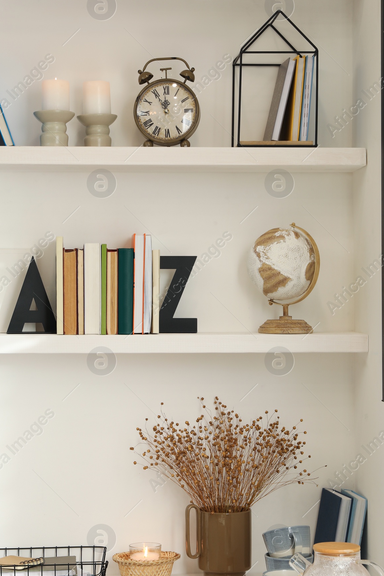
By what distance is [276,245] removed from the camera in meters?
1.82

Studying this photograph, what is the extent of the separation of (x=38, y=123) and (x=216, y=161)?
535 mm

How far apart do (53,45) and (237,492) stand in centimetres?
134

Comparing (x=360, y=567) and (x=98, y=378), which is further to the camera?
(x=98, y=378)

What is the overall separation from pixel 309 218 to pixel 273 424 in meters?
0.59

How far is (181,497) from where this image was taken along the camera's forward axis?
76.9 inches

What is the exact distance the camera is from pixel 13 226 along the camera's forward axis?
193cm

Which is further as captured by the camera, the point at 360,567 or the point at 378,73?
the point at 378,73

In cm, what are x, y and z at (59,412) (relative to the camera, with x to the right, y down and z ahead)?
(-37, 35, 195)

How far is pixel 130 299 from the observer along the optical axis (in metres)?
1.82

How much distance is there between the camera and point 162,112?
1851mm

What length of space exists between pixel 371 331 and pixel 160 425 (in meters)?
0.64

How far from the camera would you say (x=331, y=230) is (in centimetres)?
198

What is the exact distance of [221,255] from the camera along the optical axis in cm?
197

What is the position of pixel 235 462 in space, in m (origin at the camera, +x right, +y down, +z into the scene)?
(0.12, 0.47, 1.85)

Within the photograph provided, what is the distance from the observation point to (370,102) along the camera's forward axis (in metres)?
1.81

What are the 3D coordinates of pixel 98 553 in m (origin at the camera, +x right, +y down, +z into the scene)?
(-0.26, 0.74, 1.93)

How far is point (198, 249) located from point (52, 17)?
0.78 m

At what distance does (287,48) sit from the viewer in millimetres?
1965

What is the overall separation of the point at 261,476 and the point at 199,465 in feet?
0.55
